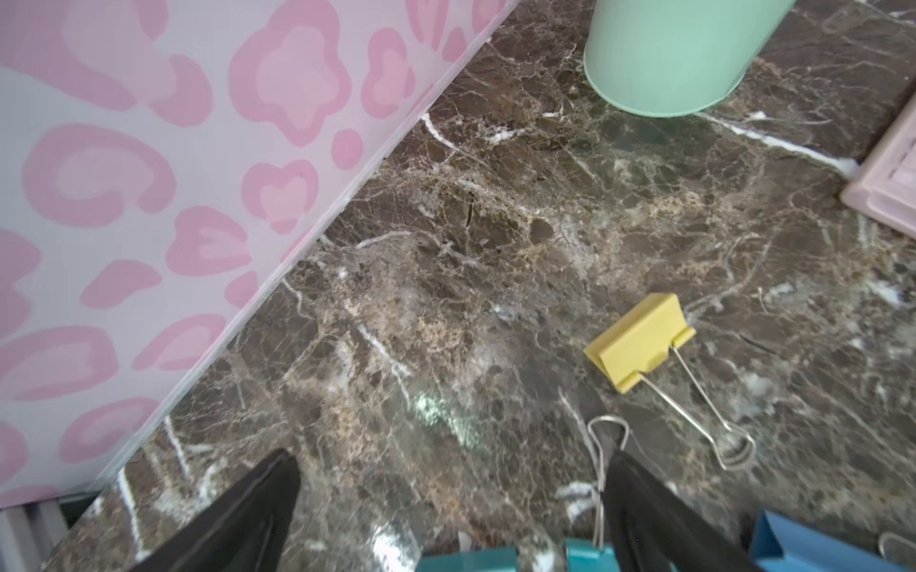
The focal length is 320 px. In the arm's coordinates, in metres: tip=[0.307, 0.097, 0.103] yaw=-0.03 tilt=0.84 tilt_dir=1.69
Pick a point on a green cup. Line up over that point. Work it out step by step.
Green cup: pixel (669, 52)
Spot straight below the gripper: (474, 442)
Gap right in the picture ≈ 0.117 m
Gap up in the picture ≈ 0.188 m
Picture right, in the arm's axes = (cos(yaw), sin(yaw)) = (cos(-0.03), sin(-0.03)) = (1.000, -0.030)
Picture up, in the arm's axes = (-sin(yaw), cos(yaw)) = (0.030, 1.000)
Move = gap right * picture right + gap up * picture up = 0.117 * (1.000, -0.030) + 0.188 * (0.030, 1.000) = (0.123, 0.184) m
Target = tip + move = (0.307, 0.097) + (0.123, 0.184) = (0.430, 0.281) m
Length of the move = sqrt(0.123^2 + 0.184^2) = 0.221 m
Lined up to begin with (within 0.02 m)? 0.221 >= 0.02, so no
